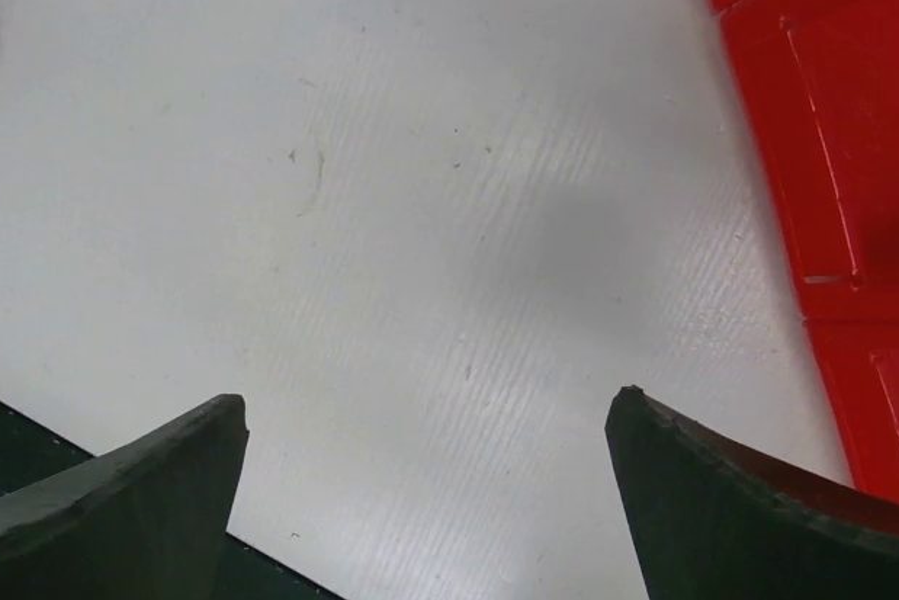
Is the red tray at <889, 61> less than 6 inches from where the fingers end? Return a boolean.

False

